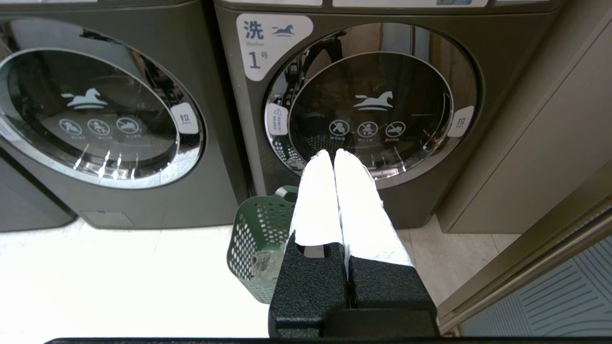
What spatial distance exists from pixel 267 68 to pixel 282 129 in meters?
0.183

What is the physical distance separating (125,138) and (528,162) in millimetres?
1180

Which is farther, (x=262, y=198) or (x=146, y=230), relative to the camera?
(x=146, y=230)

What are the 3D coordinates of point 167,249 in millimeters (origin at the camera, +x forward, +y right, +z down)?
(1225, -557, 304)

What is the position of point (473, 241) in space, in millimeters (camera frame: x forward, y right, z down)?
(1270, 673, 280)

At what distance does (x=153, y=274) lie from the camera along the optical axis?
1.162 metres

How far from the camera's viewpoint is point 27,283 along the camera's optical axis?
1.141 metres

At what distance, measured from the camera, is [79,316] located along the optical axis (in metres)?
1.072

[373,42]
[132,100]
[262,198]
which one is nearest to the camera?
[373,42]

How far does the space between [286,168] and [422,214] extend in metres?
0.582

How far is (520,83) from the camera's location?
2.611 ft

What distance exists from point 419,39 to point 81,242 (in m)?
1.403

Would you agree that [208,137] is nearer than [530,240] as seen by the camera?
No

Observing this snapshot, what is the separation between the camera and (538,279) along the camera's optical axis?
61.2cm

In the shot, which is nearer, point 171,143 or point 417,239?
point 171,143

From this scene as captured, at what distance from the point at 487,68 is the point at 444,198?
25.01 inches

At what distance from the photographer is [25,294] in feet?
3.664

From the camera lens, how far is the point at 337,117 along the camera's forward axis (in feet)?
2.671

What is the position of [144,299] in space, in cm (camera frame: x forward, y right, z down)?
(110.8, -58.6, 45.4)

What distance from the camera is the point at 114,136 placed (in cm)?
87.3

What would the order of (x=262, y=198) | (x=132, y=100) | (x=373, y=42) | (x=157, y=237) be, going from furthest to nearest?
(x=157, y=237) → (x=262, y=198) → (x=132, y=100) → (x=373, y=42)

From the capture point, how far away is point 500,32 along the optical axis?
0.631 meters

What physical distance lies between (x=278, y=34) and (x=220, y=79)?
225 millimetres
